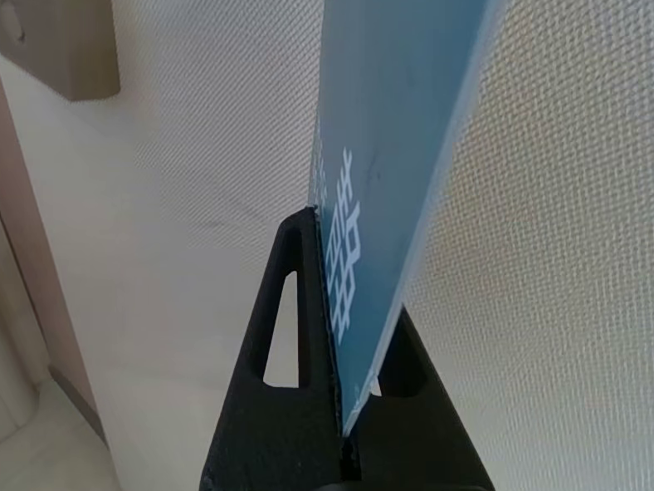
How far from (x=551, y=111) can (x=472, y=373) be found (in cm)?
8.6

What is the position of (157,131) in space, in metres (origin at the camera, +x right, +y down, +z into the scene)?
(-0.069, -0.046, 0.211)

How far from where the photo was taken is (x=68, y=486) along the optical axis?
0.87 m

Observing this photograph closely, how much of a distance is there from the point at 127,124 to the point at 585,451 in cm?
20.4

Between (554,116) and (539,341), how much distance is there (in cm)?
6.2

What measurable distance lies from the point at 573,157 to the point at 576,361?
0.06 meters

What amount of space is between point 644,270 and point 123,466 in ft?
2.21

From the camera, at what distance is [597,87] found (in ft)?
0.35

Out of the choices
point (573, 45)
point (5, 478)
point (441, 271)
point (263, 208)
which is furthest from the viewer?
point (5, 478)

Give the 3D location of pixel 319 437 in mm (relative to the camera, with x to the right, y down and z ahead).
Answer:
(-1, 27, 75)

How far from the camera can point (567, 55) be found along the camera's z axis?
0.11 m

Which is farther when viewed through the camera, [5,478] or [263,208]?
[5,478]

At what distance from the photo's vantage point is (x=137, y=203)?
25.4 cm

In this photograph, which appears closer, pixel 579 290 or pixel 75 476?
pixel 579 290

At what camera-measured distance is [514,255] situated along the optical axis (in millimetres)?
137

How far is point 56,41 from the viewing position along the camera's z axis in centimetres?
18.7

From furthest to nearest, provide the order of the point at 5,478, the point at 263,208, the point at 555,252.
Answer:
1. the point at 5,478
2. the point at 263,208
3. the point at 555,252

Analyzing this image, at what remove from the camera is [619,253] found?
12.1 cm

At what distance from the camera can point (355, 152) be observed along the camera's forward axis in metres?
0.08

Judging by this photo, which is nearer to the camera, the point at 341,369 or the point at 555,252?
the point at 341,369

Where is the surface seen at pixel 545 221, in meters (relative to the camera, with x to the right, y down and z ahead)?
(0.049, -0.005, 0.128)

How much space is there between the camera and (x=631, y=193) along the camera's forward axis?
113mm

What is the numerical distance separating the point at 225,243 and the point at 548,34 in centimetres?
14.8
